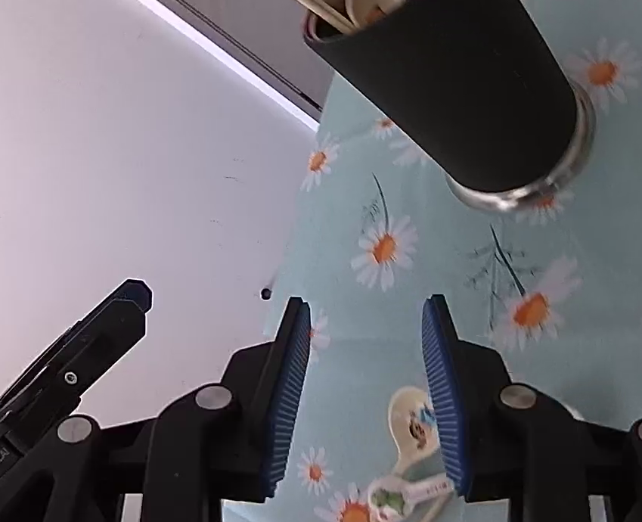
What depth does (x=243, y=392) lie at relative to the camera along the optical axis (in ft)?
0.289

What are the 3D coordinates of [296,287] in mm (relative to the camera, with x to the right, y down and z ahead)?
(-22, 24, 415)

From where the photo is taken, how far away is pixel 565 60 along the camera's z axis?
0.939ft

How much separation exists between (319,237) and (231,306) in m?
1.293

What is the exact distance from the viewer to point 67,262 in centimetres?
126.2

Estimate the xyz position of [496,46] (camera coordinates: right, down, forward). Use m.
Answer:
(0.084, -0.102, 0.194)

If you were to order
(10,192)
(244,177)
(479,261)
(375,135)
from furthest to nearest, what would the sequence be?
1. (244,177)
2. (10,192)
3. (375,135)
4. (479,261)

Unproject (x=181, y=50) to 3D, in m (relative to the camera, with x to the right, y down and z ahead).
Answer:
(-0.524, -0.743, 1.506)

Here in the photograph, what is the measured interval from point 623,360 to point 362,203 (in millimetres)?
250

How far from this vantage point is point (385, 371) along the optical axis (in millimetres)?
310

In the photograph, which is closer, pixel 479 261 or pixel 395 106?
pixel 395 106

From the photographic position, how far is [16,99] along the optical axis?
1.122 metres

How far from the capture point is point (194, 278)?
1562 mm

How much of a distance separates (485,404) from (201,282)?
1.567m

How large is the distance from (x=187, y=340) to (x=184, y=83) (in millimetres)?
897

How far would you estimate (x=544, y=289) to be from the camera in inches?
9.75

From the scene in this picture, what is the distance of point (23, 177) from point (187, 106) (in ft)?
2.100

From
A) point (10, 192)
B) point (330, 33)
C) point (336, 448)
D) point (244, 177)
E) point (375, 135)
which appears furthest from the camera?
point (244, 177)

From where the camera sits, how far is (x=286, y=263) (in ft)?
1.437

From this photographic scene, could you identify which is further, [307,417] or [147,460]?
[307,417]

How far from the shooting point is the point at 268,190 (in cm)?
177.9

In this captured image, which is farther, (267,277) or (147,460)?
(267,277)

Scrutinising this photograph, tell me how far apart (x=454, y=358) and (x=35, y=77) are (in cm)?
151.4
